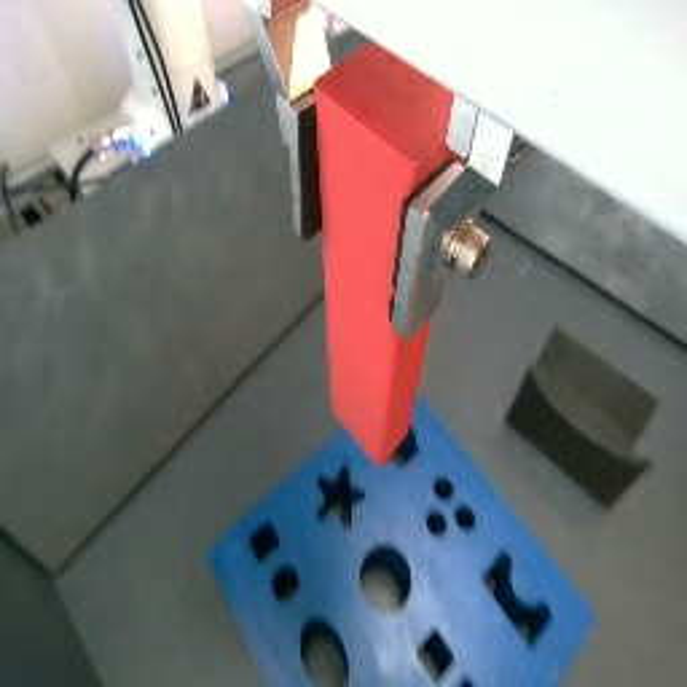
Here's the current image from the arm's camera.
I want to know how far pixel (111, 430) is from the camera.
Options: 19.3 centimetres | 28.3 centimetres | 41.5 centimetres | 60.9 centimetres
41.5 centimetres
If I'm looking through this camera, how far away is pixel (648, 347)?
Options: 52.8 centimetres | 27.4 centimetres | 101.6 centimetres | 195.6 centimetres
52.8 centimetres
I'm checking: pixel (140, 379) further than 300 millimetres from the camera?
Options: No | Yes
Yes
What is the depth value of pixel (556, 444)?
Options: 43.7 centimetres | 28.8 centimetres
43.7 centimetres
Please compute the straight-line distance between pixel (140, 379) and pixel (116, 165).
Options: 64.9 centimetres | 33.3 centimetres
33.3 centimetres
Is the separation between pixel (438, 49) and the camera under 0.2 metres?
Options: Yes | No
Yes
